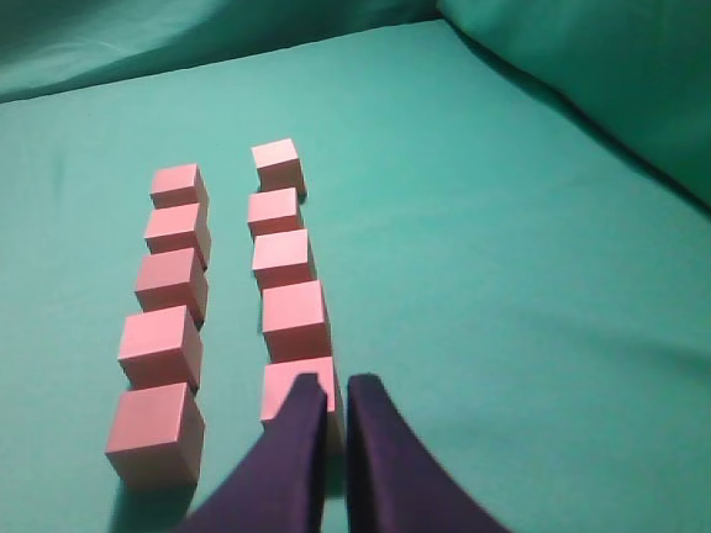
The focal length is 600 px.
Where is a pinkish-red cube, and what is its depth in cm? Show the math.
Pixel: (294, 307)
Edge pixels: (263, 327), (328, 317)
Size in the image = sqrt((328 - 263)^2 + (327 - 317)^2) = 66 px
Real size: about 3.0 cm
Distance from the camera = focal length * real size / size in the image = 600 * 3.0 / 66 = 27.3 cm
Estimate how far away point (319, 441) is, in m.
0.100
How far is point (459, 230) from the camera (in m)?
0.355
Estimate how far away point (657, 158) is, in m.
0.369
